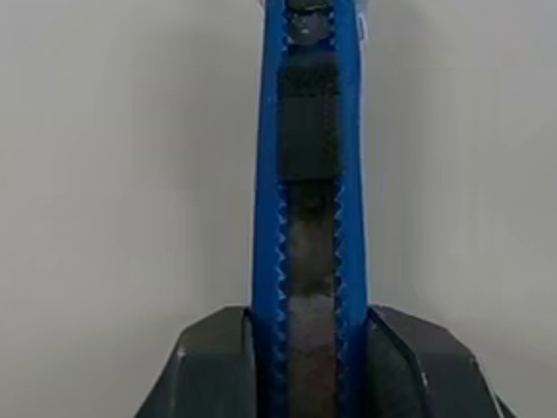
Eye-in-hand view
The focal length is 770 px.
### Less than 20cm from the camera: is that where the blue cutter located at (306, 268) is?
Yes.

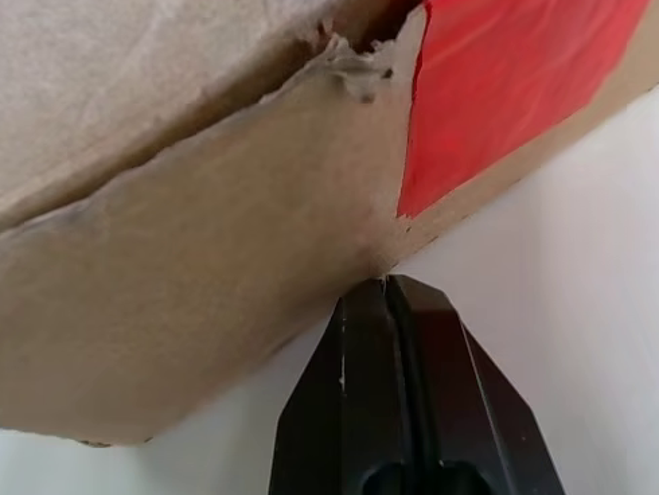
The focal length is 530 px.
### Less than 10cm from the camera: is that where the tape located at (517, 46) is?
Yes.

